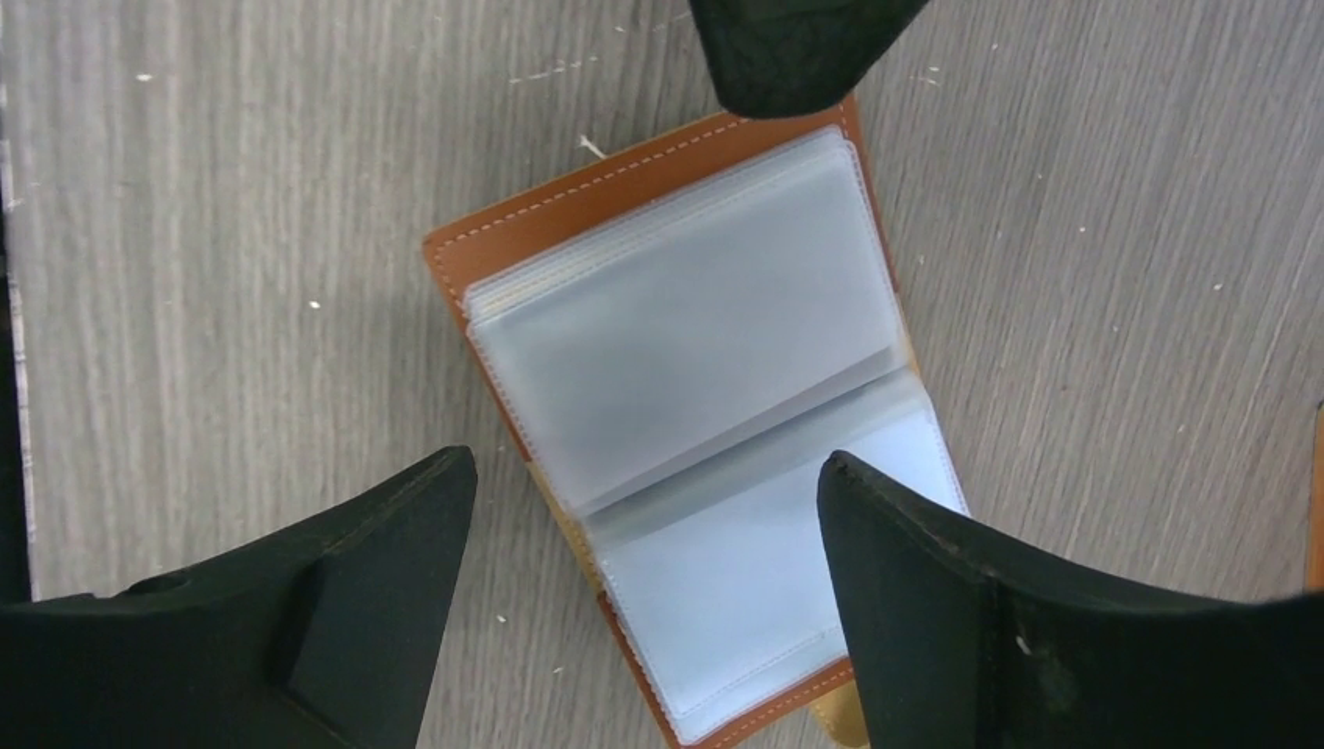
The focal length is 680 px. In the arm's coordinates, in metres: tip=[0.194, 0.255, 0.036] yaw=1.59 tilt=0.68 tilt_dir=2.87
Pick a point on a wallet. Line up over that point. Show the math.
Wallet: at (669, 289)
Going straight down, the gripper lands at: (630, 448)
Error right in the image ≈ 0.010 m
Error up in the image ≈ 0.037 m
Image right, in the arm's axes = (cos(yaw), sin(yaw)) = (cos(1.59), sin(1.59)) = (-0.019, 1.000)
Image up, in the arm's axes = (-sin(yaw), cos(yaw)) = (-1.000, -0.019)
Move = error right * image right + error up * image up = 0.010 * (-0.019, 1.000) + 0.037 * (-1.000, -0.019) = (-0.037, 0.009) m
New position = tip + move = (0.194, 0.255) + (-0.037, 0.009) = (0.157, 0.264) m
Distance to move = sqrt((-0.037)^2 + 0.009^2) = 0.038 m
Lined up already (within 0.02 m)? 0.038 >= 0.02, so no
